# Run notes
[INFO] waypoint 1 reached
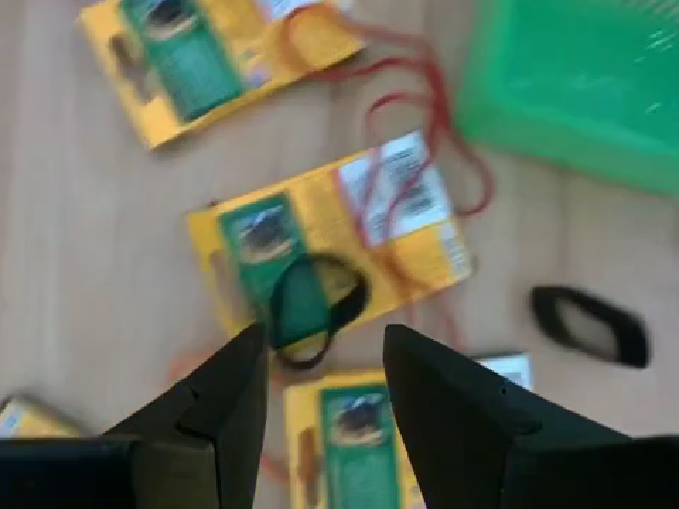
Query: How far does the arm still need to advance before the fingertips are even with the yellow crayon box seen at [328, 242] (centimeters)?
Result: 9.2 cm
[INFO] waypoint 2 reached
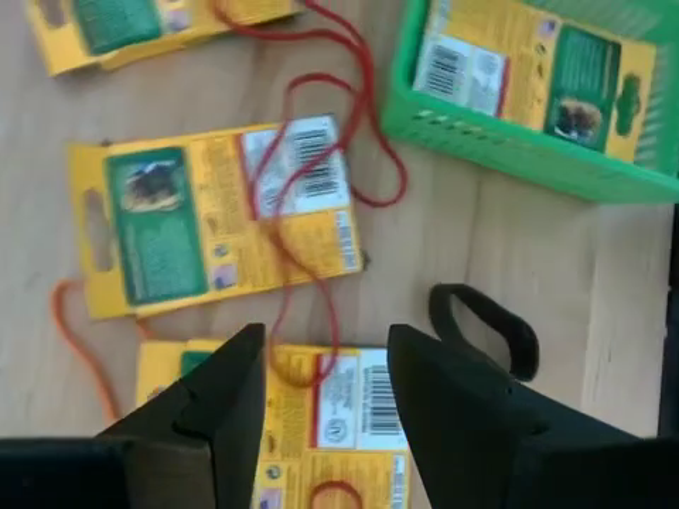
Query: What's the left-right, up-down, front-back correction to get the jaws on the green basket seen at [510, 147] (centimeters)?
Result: 7.8 cm right / 3.5 cm up / 8.8 cm forward
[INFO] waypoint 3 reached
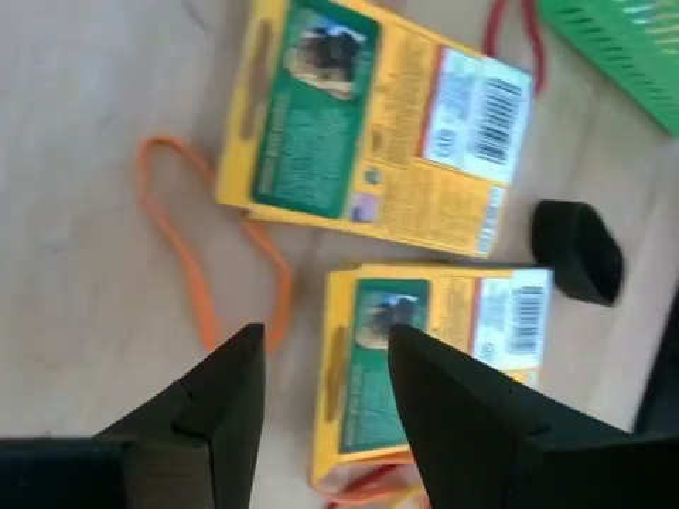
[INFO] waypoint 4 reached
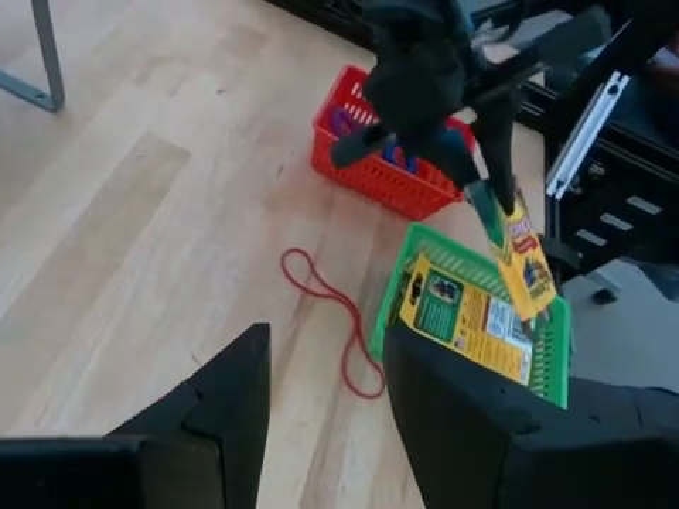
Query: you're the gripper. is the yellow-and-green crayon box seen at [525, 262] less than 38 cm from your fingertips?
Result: yes
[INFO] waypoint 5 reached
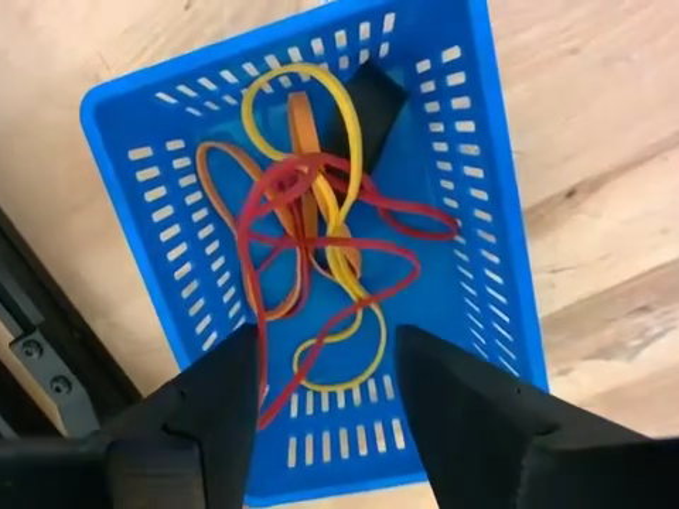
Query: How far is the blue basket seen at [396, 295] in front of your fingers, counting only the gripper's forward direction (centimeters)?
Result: 8.1 cm
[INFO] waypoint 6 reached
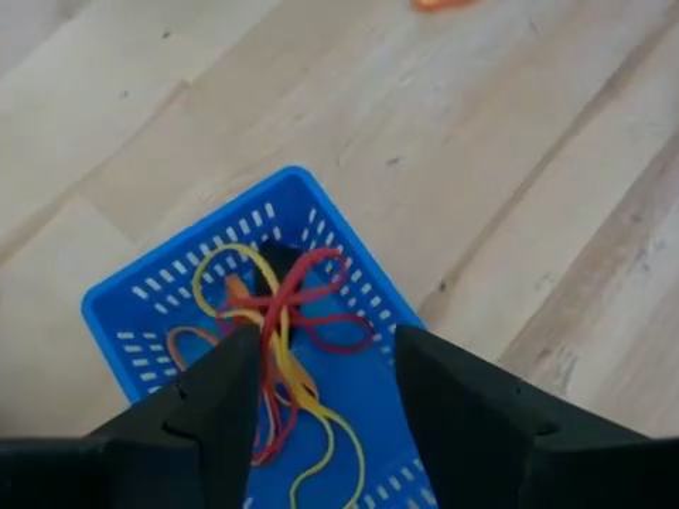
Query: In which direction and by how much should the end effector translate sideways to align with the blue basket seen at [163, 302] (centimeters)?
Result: 7.2 cm left
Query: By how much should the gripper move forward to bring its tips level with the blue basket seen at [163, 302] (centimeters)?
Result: 11.0 cm
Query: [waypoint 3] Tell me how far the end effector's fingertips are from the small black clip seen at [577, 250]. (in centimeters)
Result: 14.1 cm
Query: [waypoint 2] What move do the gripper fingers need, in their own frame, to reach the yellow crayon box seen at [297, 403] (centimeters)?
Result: 0.6 cm left / 6.2 cm down / 5.7 cm forward
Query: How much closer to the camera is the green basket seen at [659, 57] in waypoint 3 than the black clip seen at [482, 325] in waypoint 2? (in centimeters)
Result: 4.3 cm
